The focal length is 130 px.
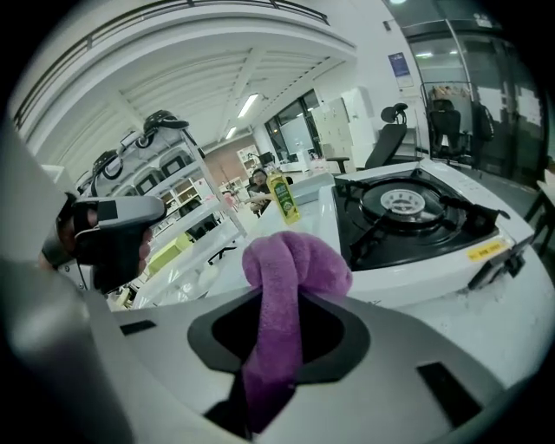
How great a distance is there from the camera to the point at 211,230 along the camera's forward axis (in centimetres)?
186.3

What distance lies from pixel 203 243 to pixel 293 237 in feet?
5.61

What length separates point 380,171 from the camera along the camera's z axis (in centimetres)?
41.8

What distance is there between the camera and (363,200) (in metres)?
0.19

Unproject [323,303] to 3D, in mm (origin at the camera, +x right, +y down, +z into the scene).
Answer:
(26, 48, 70)

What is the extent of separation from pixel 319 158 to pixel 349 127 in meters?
1.90

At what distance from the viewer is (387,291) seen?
0.09 metres

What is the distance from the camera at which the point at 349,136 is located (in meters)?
2.32

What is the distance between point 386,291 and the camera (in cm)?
8.7

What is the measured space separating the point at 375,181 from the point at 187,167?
1.24m

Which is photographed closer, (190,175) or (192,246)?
(190,175)

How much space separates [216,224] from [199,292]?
104.7 centimetres

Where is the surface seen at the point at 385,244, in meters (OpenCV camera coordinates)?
(0.114, 0.023, 0.120)

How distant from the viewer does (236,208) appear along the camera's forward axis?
4.32m

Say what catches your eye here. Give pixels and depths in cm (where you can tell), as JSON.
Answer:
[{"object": "stove", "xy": [416, 218]}, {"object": "cloth", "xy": [295, 261], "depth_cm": 9.8}]

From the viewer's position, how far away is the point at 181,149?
0.96m

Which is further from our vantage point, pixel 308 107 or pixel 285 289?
pixel 308 107

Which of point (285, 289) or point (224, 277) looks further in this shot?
point (224, 277)
